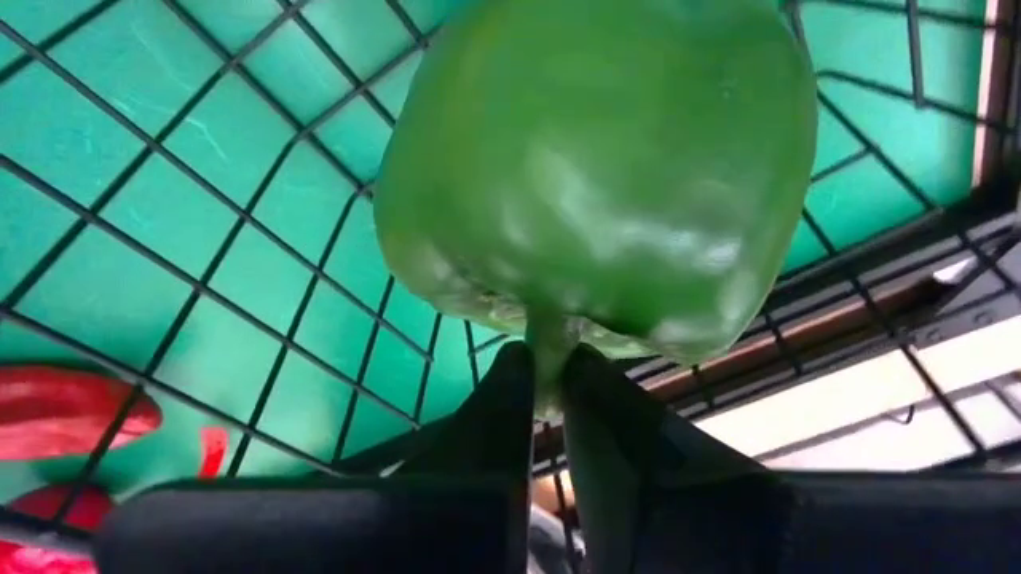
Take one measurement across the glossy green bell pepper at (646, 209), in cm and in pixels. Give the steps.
True span ≈ 8.3 cm
Endpoints: (374, 209), (801, 209)
Span in the image = 801 - 374 = 427 px
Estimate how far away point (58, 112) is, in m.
0.17
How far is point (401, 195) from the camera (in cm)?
10.3
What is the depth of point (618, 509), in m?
0.07
